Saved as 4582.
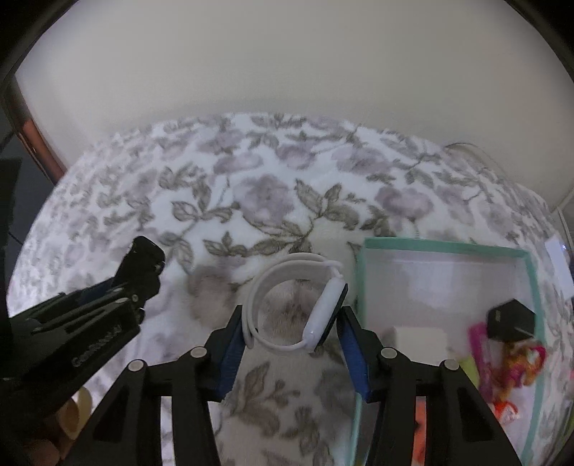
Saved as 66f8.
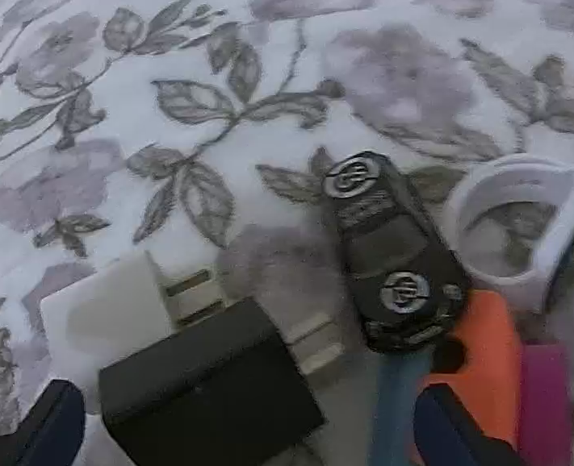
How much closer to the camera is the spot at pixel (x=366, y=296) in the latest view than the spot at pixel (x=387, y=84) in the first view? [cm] 11.2
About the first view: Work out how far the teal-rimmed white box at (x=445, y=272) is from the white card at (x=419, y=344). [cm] 10.0
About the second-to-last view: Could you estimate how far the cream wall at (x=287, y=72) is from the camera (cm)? 27.0
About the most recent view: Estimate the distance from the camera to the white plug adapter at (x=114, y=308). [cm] 14.6
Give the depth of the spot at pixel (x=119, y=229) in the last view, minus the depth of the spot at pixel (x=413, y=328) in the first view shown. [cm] 7.2
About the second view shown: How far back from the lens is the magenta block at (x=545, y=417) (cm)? 12.6
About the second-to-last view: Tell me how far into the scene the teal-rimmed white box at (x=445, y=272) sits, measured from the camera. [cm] 17.4
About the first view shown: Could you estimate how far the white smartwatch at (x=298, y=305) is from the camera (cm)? 17.6
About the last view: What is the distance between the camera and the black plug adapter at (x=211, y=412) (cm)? 11.5
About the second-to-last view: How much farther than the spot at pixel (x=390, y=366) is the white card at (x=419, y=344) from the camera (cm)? 4.5
